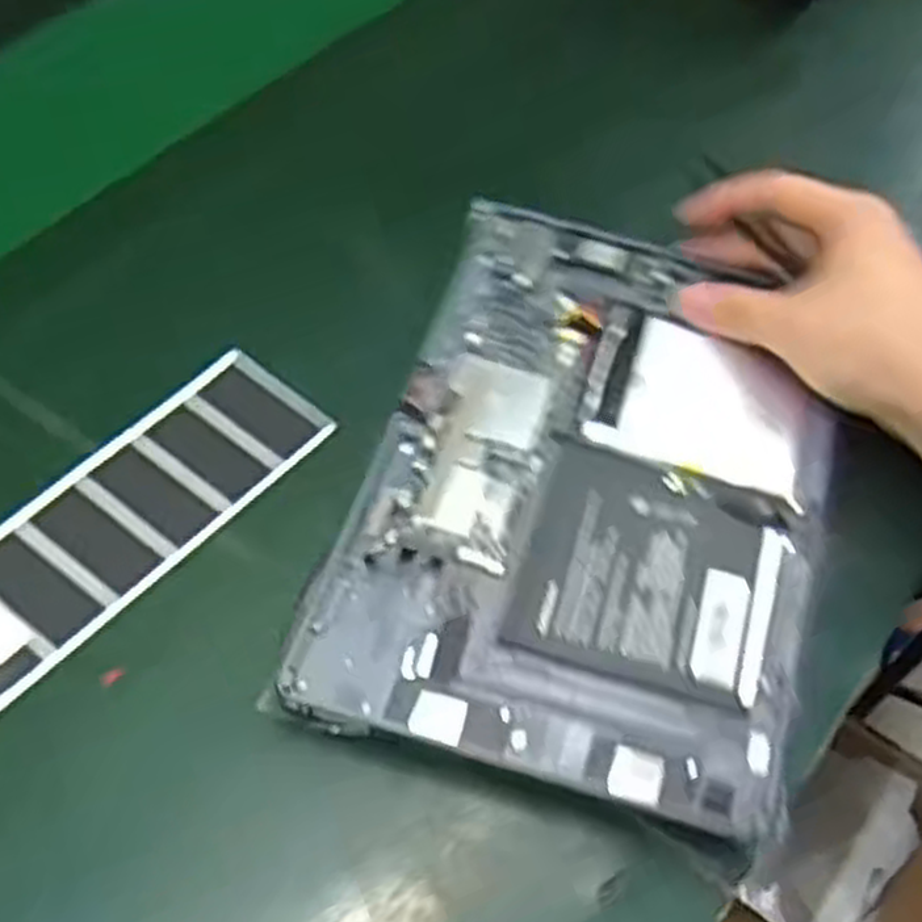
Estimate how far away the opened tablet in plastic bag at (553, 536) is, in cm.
39.8
